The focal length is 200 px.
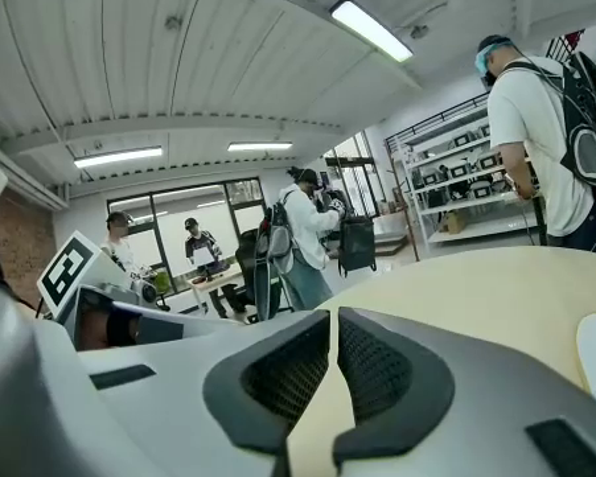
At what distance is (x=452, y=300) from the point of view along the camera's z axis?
46.6 cm

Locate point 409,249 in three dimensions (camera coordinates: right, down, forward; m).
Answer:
(2.042, 0.241, 3.359)

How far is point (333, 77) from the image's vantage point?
2.235 meters

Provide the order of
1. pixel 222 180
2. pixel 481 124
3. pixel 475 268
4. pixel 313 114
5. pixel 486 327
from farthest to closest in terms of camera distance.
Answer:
pixel 222 180
pixel 313 114
pixel 481 124
pixel 475 268
pixel 486 327

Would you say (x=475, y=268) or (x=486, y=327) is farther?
(x=475, y=268)

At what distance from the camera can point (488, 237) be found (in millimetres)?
2273

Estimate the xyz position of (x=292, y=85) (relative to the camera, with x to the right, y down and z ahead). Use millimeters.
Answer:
(-147, -2084, 2291)

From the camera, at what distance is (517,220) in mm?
1873

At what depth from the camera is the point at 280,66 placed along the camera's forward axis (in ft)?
6.165

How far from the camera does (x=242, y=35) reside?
1314mm

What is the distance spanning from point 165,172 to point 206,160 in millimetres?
900

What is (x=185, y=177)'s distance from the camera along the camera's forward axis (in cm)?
416.1

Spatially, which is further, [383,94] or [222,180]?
[222,180]

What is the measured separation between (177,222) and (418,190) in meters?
4.803

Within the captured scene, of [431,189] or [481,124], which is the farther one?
[431,189]

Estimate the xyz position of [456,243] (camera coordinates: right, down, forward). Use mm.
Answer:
(2555, 159, 2643)

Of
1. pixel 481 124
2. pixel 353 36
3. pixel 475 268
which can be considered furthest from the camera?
pixel 481 124

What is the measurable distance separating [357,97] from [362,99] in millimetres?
188

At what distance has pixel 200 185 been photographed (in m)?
4.381

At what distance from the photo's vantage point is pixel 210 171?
4320 millimetres

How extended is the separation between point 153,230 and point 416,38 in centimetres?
531.8

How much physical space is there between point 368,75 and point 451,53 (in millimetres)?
1444

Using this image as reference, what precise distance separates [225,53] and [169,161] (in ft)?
8.971
